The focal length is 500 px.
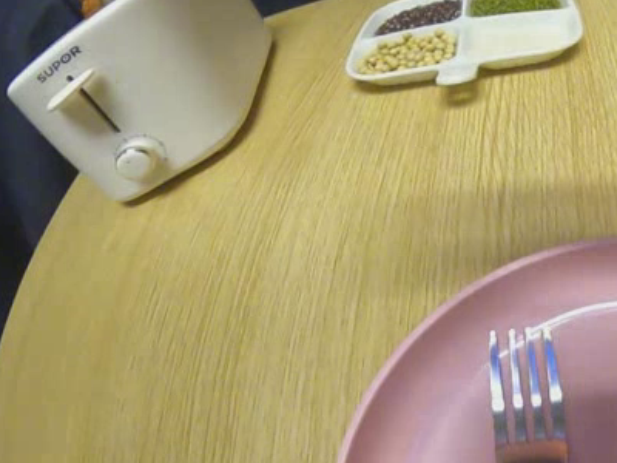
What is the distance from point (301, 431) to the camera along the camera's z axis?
199 millimetres

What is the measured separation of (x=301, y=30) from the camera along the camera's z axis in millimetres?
491

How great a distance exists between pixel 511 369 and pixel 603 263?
5.5 centimetres

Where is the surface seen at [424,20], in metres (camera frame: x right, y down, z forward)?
(0.066, -0.191, 0.362)

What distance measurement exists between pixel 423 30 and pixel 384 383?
29.7 cm

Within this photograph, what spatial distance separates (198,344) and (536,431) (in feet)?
0.60

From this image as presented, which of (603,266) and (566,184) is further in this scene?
(566,184)

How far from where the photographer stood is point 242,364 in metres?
0.24

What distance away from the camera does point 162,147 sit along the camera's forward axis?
1.081 feet

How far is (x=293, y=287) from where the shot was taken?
9.90 inches

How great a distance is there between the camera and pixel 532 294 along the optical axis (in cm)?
16.3

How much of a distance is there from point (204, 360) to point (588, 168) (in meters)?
0.22

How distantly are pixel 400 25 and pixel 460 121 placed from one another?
0.494ft

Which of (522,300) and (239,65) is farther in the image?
(239,65)

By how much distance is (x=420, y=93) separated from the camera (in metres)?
0.31

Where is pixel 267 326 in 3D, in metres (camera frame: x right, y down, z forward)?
(-0.021, 0.050, 0.245)

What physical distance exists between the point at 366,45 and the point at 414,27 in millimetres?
39

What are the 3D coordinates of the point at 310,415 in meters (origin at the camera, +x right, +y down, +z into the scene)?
(-0.003, 0.086, 0.201)

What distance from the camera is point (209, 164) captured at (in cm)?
37.2

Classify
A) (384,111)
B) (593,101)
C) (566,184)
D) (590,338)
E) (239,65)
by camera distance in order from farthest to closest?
(239,65) > (384,111) > (593,101) > (566,184) > (590,338)

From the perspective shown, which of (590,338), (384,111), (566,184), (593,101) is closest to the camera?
(590,338)

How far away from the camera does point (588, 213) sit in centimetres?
20.0

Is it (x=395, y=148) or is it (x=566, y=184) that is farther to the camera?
(x=395, y=148)
